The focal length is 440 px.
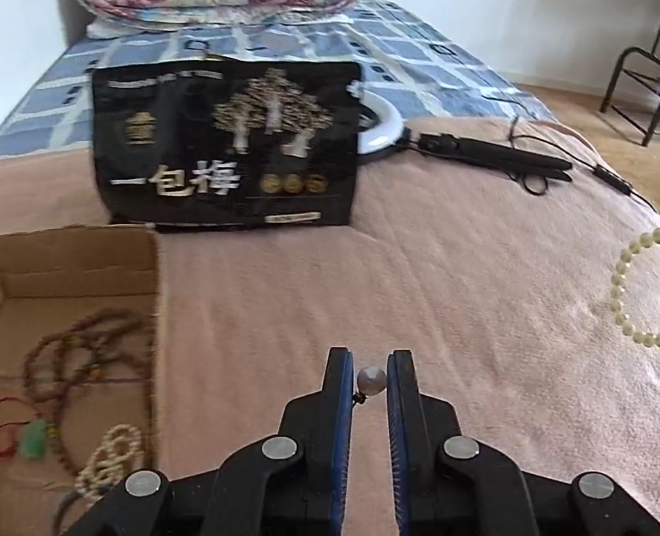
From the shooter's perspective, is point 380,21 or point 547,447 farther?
point 380,21

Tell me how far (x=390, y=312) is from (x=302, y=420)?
25.5 centimetres

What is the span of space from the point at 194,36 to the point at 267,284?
0.801 meters

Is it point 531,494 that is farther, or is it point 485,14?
point 485,14

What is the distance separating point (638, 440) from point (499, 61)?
186.6cm

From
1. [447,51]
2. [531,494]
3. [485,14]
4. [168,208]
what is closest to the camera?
[531,494]

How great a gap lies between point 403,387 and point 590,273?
0.382 meters

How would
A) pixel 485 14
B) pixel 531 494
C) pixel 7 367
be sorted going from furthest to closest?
pixel 485 14, pixel 7 367, pixel 531 494

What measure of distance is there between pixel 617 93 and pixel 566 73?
0.350 meters

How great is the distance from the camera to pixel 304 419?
3.65 inches

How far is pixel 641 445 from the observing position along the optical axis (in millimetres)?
257

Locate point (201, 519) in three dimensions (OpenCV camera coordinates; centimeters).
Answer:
(-2.4, 4.5, 6.8)

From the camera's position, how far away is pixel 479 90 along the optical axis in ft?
2.494

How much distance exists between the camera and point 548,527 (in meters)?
0.061

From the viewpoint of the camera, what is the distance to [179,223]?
1.242 ft

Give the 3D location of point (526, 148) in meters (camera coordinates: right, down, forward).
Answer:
(0.278, -0.169, 0.565)

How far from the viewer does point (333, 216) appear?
403mm

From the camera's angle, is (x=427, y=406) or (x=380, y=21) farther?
(x=380, y=21)

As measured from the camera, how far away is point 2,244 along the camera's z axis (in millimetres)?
275

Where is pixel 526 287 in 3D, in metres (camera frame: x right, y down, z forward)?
(0.176, 0.019, 0.370)

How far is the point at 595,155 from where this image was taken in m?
0.605

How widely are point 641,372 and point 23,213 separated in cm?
61.9

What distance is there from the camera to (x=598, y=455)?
0.831ft
